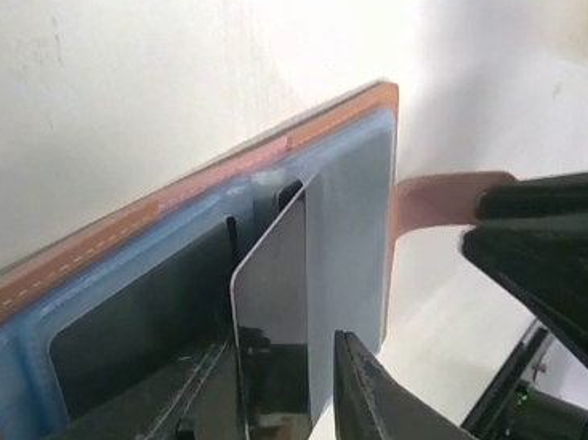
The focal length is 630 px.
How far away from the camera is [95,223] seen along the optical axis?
0.123 m

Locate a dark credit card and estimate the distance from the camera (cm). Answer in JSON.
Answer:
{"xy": [277, 335], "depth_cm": 15.7}

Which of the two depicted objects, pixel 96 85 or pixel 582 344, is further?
pixel 582 344

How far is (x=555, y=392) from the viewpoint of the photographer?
0.699 meters

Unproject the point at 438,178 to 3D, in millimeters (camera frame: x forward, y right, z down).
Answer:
(234, 53, -15)

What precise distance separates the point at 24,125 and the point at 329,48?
91 millimetres

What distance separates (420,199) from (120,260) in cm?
13.2

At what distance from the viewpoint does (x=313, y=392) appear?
18.9 cm

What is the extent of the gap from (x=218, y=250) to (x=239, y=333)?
0.020 meters

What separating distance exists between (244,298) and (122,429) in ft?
0.190

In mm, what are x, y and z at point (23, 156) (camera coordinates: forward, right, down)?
(106, -45, -11)

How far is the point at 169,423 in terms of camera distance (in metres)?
0.086

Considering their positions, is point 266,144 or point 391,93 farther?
point 391,93

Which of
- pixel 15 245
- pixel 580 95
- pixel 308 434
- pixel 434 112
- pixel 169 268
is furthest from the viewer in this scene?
pixel 580 95

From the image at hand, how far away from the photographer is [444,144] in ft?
0.837

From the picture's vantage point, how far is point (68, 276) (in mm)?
115

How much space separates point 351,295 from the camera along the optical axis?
19.9 cm

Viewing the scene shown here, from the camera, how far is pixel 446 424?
86mm
